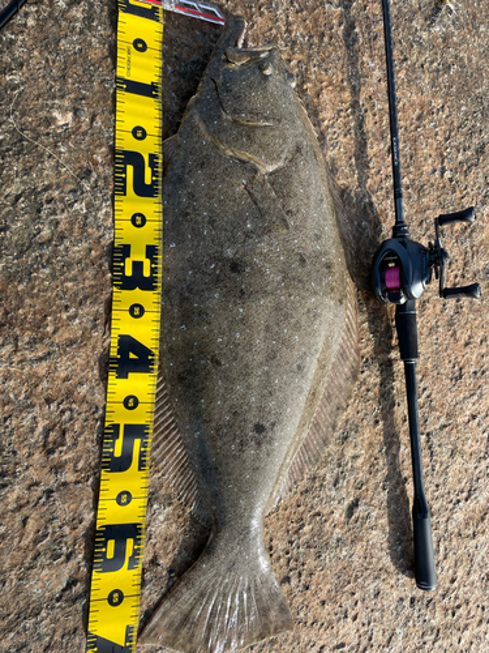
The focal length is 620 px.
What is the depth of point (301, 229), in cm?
58.6
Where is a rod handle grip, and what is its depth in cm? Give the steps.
Position in the image: (424, 550)
Edge pixels: (416, 500), (427, 590)
Span in the image = √((427 − 416)² + (590 − 500)²) = 91 px
Real span ≈ 9.8 cm
Depth = focal length × real span ÷ span in the image = 620 × 9.8 ÷ 91 = 66.8 cm
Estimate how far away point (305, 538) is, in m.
0.65
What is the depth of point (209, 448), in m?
0.57
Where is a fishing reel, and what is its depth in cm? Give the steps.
Position in the image: (416, 264)
Edge pixels: (373, 286), (475, 218)
Span in the image = √((475 − 373)² + (286 − 218)²) = 123 px
Real span ≈ 12.7 cm
Depth = focal length × real span ÷ span in the image = 620 × 12.7 ÷ 123 = 64.0 cm
